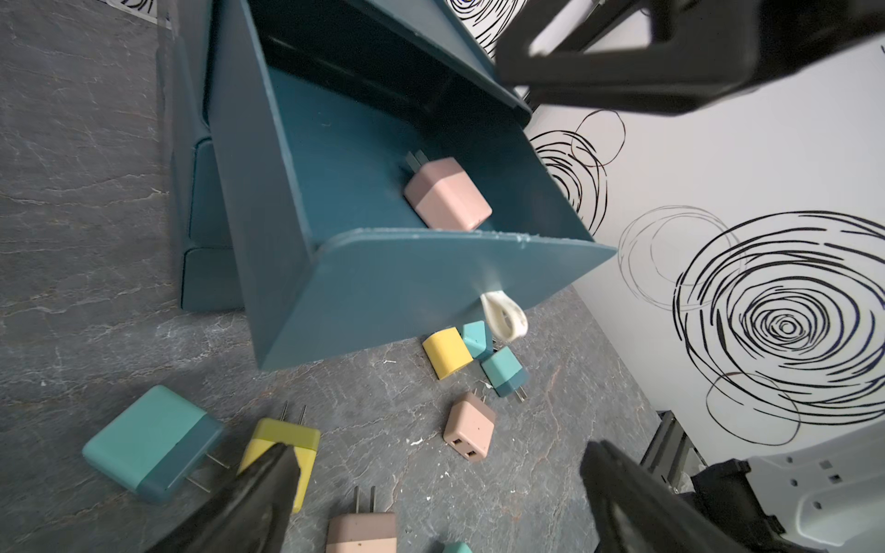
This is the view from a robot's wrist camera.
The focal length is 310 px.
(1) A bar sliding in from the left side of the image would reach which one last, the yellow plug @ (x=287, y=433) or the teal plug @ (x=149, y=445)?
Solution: the yellow plug
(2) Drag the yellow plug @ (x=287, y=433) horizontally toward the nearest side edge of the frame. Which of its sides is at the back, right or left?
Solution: right
